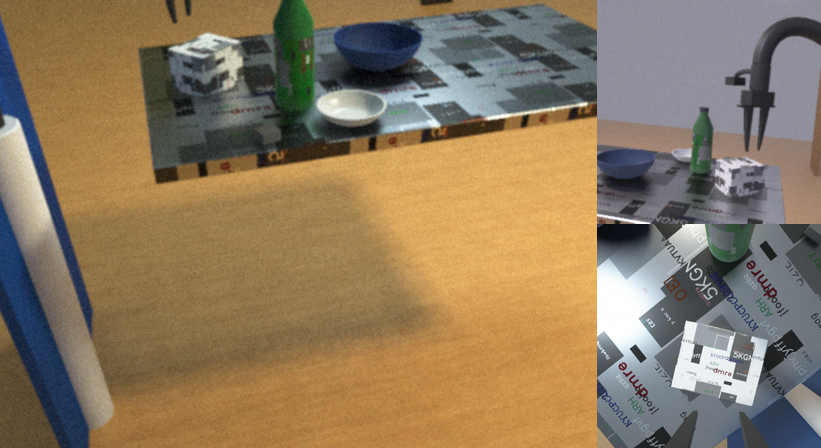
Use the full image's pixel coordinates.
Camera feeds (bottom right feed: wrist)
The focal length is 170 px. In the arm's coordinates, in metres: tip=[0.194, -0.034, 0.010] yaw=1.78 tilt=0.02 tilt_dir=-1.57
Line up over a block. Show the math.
Block: pixel (819, 232)
Where the gripper would land: (719, 396)
Offset right in the picture ~ 0.144 m
Offset up in the picture ~ 0.226 m
Picture right, in the arm's axes = (cos(yaw), sin(yaw)) = (cos(1.78), sin(1.78)) = (-0.208, 0.978)
Picture up, in the arm's axes = (-sin(yaw), cos(yaw)) = (-0.978, -0.208)
Move = offset right * picture right + offset up * picture up = 0.144 * (-0.208, 0.978) + 0.226 * (-0.978, -0.208) = (-0.251, 0.094) m
Goal = tip + move = (0.194, -0.034) + (-0.251, 0.094) = (-0.057, 0.060) m
Distance to move = sqrt((-0.251)**2 + 0.094**2) = 0.268 m
Lined up to begin with (within 0.02 m)? 0.268 >= 0.02, so no
